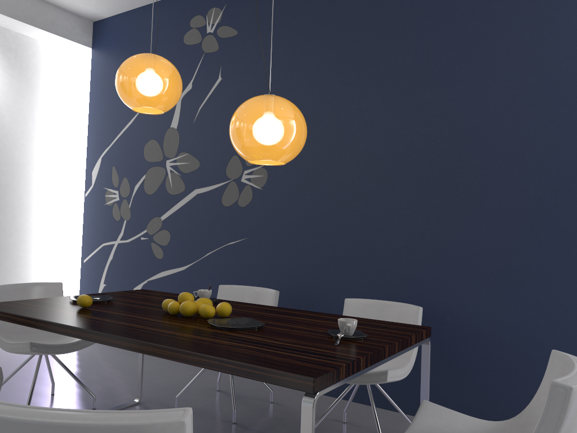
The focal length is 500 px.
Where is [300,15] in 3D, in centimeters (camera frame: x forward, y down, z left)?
(407, -164, -10)

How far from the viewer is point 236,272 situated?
4294mm

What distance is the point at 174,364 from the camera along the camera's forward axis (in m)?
4.50

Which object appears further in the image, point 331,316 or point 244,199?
point 244,199

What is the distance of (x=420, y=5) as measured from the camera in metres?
3.52

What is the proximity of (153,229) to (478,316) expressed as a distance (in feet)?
10.1

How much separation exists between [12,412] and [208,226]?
11.3ft

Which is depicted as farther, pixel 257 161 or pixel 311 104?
pixel 311 104

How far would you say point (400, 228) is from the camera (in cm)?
352

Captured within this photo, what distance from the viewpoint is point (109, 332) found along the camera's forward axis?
2011 millimetres

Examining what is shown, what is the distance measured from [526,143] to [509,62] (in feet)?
1.77

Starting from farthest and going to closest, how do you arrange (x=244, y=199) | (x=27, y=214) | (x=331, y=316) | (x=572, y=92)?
(x=27, y=214)
(x=244, y=199)
(x=572, y=92)
(x=331, y=316)

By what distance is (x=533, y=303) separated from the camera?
3.03m

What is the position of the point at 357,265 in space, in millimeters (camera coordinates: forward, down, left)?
(3681, 363, -509)

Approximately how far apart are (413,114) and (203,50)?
7.18 ft

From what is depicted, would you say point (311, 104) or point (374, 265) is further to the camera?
point (311, 104)

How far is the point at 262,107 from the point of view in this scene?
2146 mm

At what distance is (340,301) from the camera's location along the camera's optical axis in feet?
12.3

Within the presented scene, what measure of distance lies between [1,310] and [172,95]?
1.38m

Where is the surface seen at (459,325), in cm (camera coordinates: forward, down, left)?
(327, 71, -112)

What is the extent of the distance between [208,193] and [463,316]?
2.41 m

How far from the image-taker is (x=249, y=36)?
435cm

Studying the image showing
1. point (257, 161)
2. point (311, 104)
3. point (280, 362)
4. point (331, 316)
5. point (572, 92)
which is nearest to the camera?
point (280, 362)
